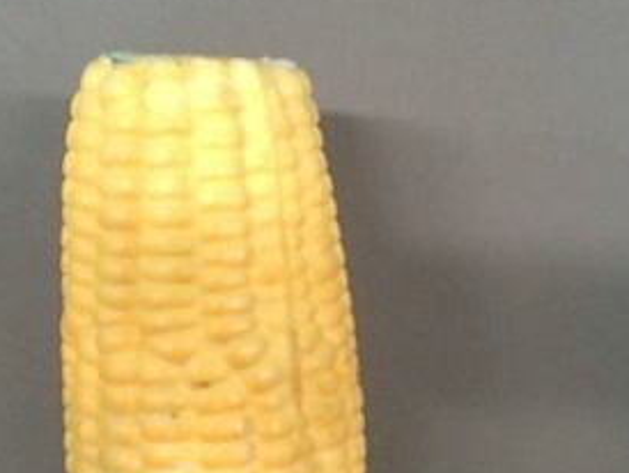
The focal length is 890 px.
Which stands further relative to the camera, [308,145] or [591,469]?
[591,469]

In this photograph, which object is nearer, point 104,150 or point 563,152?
point 104,150

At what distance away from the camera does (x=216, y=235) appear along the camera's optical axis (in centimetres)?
13.0

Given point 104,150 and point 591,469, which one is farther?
point 591,469

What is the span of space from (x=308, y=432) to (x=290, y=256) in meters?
0.027

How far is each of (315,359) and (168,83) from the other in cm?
4.7

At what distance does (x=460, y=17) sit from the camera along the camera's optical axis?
0.177m

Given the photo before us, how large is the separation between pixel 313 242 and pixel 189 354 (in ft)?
0.085

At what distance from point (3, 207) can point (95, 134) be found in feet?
0.201

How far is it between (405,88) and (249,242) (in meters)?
0.063

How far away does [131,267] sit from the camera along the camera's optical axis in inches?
5.08

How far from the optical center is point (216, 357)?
13.0 cm

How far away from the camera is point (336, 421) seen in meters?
0.138

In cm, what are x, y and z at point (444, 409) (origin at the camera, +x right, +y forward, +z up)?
(2.8, 18.9, -3.7)

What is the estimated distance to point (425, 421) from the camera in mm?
189

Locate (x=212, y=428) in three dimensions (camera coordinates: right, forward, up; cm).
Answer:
(-1.5, 12.9, -2.8)

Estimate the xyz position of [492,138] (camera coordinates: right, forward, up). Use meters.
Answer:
(0.035, 0.180, 0.019)

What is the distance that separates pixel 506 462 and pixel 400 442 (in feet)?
0.076

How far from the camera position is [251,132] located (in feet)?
0.438

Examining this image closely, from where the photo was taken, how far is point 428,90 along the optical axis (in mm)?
179

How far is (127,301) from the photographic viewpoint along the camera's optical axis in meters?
0.129
